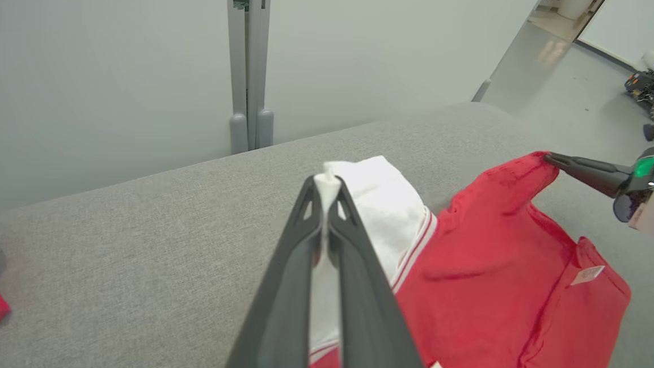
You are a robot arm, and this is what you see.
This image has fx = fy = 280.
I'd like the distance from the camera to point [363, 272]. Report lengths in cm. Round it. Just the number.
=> 7
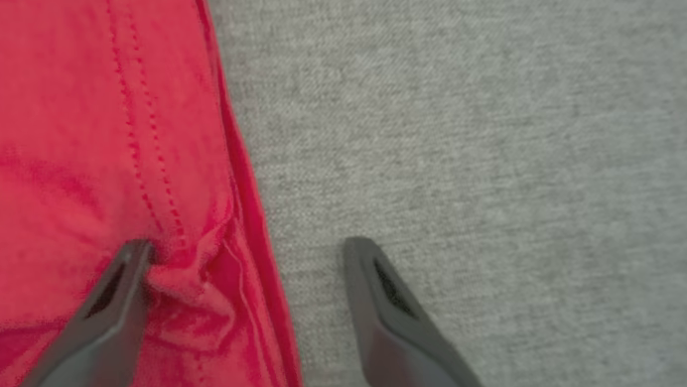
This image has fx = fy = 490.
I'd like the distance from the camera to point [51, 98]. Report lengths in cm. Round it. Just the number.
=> 9
